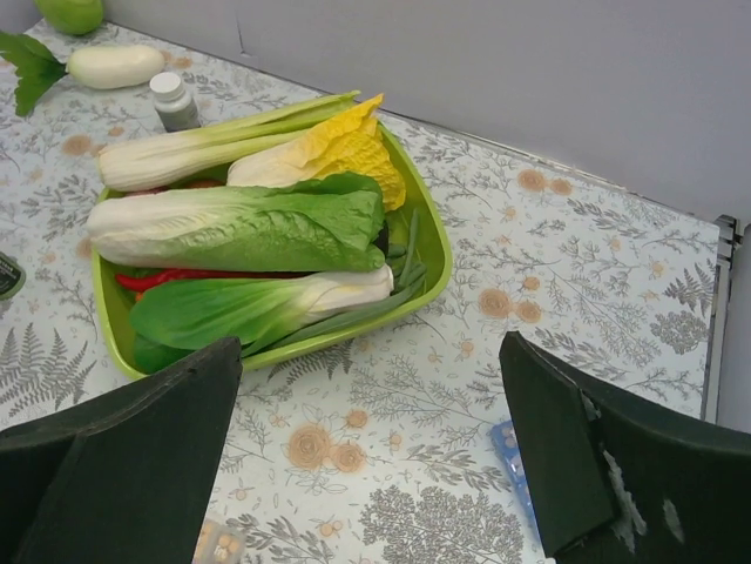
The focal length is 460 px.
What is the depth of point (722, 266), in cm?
58.5
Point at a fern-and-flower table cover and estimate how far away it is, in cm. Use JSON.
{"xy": [358, 458], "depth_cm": 46.2}
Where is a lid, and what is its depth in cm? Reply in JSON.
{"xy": [166, 85], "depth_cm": 57.7}
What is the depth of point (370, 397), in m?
0.49
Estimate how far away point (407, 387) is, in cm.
49.7
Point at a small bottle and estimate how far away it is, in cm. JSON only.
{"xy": [176, 106], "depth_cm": 59.0}
